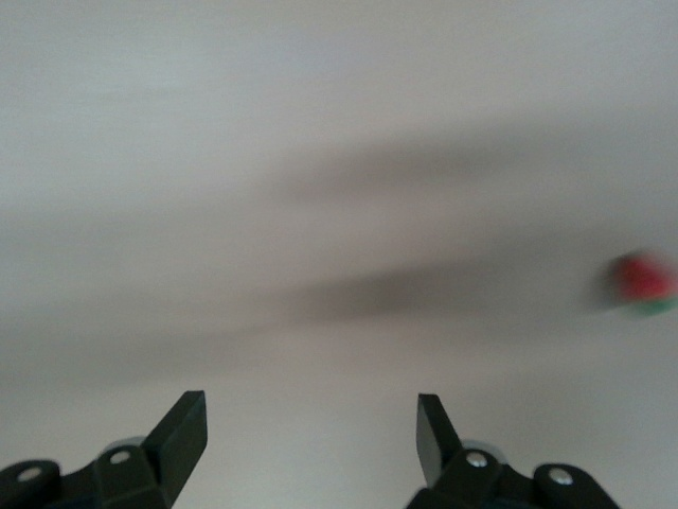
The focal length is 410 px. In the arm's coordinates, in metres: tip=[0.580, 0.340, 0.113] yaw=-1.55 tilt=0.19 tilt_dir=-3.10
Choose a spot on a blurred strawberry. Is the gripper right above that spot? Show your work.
Blurred strawberry: at (640, 283)
Spot straight below the gripper: (322, 295)
Error right in the image ≈ 0.199 m
Error up in the image ≈ 0.012 m
Image right, in the arm's axes = (cos(yaw), sin(yaw)) = (cos(-1.55), sin(-1.55)) = (0.021, -1.000)
Image up, in the arm's axes = (-sin(yaw), cos(yaw)) = (1.000, 0.021)
Move = error right × image right + error up × image up = 0.199 × (0.021, -1.000) + 0.012 × (1.000, 0.021) = (0.016, -0.199) m
Goal = tip + move = (0.580, 0.340) + (0.016, -0.199) = (0.596, 0.141) m
Length of the move = √(0.016² + (-0.199)²) = 0.200 m
Lined up (within 0.02 m)? 0.200 ≥ 0.02, so no
